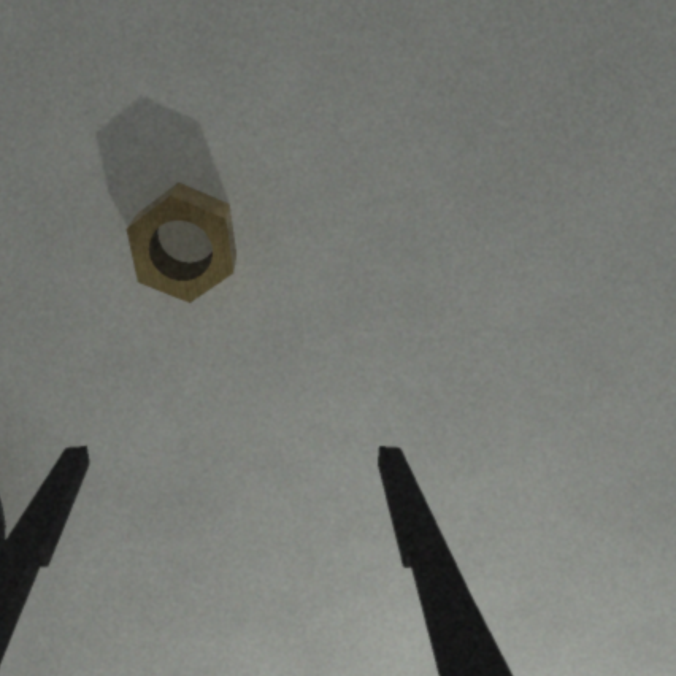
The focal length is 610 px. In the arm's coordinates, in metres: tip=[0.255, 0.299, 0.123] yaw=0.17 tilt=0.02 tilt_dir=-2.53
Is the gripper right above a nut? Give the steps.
Nut: pixel (172, 268)
Spot straight below the gripper: (249, 294)
Error right in the picture ≈ -0.031 m
Error up in the picture ≈ 0.016 m
Picture right, in the arm's axes = (cos(yaw), sin(yaw)) = (cos(0.17), sin(0.17)) = (0.986, 0.169)
Picture up, in the arm's axes = (-sin(yaw), cos(yaw)) = (-0.169, 0.986)
Move = error right × picture right + error up × picture up = -0.031 × (0.986, 0.169) + 0.016 × (-0.169, 0.986) = (-0.033, 0.011) m
Target = tip + move = (0.255, 0.299) + (-0.033, 0.011) = (0.222, 0.310) m
Distance to move = √((-0.033)² + 0.011²) = 0.035 m
Lined up (within 0.02 m)? 0.035 ≥ 0.02, so no
